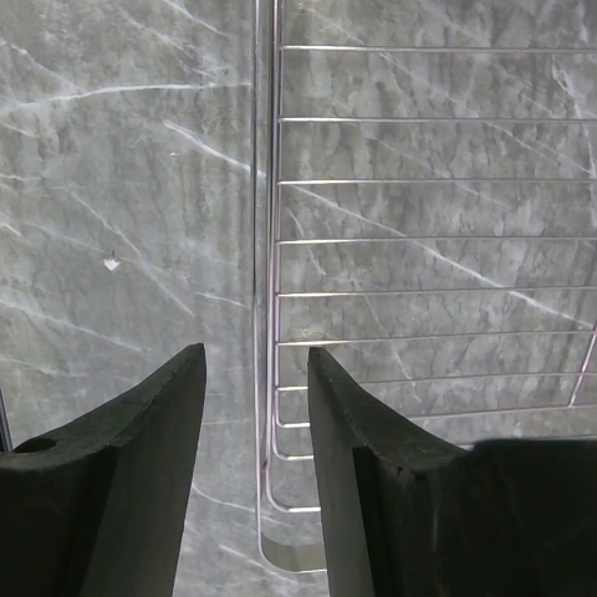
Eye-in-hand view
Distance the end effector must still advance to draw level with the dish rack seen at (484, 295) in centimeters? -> 12 cm
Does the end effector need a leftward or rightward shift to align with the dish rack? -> Right
